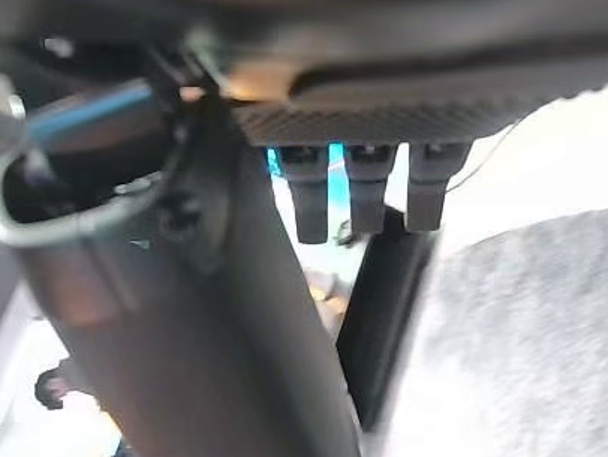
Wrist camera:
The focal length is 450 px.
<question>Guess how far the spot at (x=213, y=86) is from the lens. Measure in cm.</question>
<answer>Roughly 5.9 cm.</answer>
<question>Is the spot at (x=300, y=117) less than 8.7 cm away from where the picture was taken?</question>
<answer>yes</answer>
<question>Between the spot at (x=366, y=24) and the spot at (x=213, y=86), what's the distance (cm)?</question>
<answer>Roughly 2.1 cm in a straight line.</answer>
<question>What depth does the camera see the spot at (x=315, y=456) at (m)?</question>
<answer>It's about 0.069 m away.</answer>
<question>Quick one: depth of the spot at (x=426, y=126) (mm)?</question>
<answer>That's 68 mm.</answer>
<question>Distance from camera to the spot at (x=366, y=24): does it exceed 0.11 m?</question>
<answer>no</answer>
